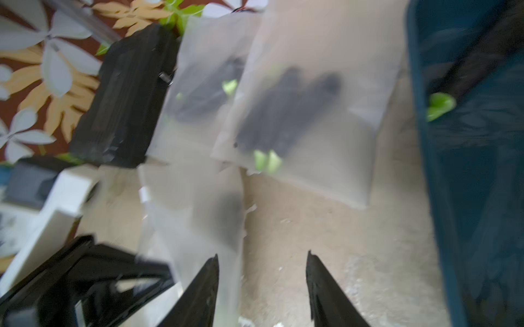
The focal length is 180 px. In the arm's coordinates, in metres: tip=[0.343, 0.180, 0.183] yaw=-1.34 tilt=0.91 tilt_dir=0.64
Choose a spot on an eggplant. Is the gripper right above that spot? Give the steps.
Eggplant: pixel (208, 97)
Going straight down, the gripper lands at: (322, 248)
Error right in the picture ~ -0.186 m
Error up in the picture ~ 0.256 m
Picture right, in the arm's axes = (cos(yaw), sin(yaw)) = (cos(-1.34), sin(-1.34)) = (0.229, -0.973)
Picture up, in the arm's axes = (-sin(yaw), cos(yaw)) = (0.973, 0.229)
Move = error right * picture right + error up * picture up = -0.186 * (0.229, -0.973) + 0.256 * (0.973, 0.229) = (0.206, 0.240) m
New position = tip + move = (0.343, 0.180) + (0.206, 0.240) = (0.549, 0.420) m
Distance to move = sqrt(0.206**2 + 0.240**2) = 0.316 m
Lined up (within 0.02 m)? 0.316 >= 0.02, so no
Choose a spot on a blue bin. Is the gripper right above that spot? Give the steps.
Blue bin: pixel (472, 143)
Going straight down, the gripper lands at: (322, 248)
Error right in the picture ~ 0.166 m
Error up in the picture ~ 0.101 m
Picture right, in the arm's axes = (cos(yaw), sin(yaw)) = (cos(-1.34), sin(-1.34)) = (0.229, -0.973)
Picture up, in the arm's axes = (-sin(yaw), cos(yaw)) = (0.973, 0.229)
Move = error right * picture right + error up * picture up = 0.166 * (0.229, -0.973) + 0.101 * (0.973, 0.229) = (0.136, -0.138) m
New position = tip + move = (0.343, 0.180) + (0.136, -0.138) = (0.479, 0.042) m
Distance to move = sqrt(0.136**2 + (-0.138)**2) = 0.194 m
Lined up (within 0.02 m)? 0.194 >= 0.02, so no
